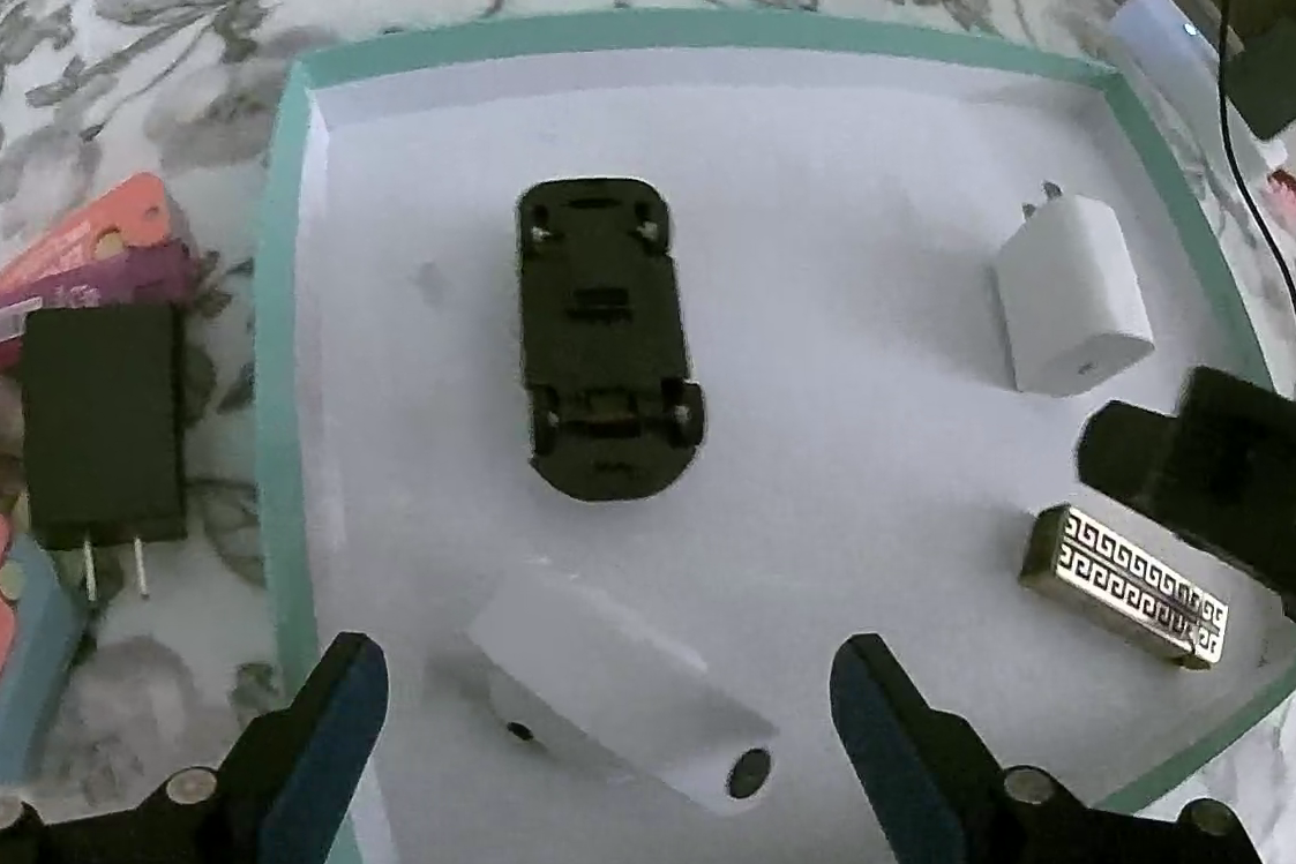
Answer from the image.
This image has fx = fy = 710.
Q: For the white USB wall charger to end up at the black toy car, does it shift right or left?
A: Left
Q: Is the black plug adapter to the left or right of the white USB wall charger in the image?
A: Left
